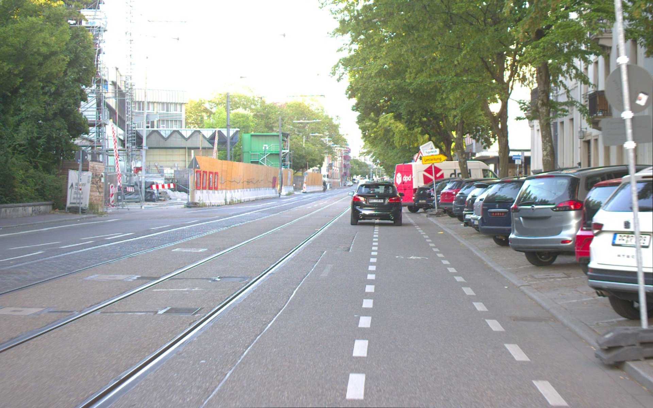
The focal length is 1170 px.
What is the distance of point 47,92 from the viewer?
144 ft

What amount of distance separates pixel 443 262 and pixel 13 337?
1165 cm

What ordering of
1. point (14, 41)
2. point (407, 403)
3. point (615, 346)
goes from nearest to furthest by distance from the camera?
1. point (407, 403)
2. point (615, 346)
3. point (14, 41)

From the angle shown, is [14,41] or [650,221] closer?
[650,221]

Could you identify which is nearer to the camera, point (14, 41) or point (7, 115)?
point (14, 41)

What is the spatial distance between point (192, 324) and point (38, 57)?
31378 millimetres

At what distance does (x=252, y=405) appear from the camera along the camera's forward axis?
7695mm

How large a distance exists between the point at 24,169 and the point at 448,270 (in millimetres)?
33827

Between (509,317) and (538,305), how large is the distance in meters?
1.41

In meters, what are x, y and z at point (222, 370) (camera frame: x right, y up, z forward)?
(-0.78, -1.30, 8.97)

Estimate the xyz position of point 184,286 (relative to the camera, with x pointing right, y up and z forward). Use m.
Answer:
(-1.89, -1.16, 15.80)

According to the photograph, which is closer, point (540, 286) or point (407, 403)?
point (407, 403)

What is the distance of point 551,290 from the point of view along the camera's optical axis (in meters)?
15.6

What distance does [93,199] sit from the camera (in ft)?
183

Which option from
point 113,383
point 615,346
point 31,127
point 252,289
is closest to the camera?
point 113,383

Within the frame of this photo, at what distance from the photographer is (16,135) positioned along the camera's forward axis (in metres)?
49.2

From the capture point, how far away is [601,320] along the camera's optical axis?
1243cm

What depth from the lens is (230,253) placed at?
74.7 feet

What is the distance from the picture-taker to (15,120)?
4981cm

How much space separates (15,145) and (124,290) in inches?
1412

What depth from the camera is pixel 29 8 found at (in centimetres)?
4452

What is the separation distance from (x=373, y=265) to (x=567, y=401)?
1210cm

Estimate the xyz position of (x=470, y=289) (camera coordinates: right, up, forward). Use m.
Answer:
(2.03, -1.23, 16.09)
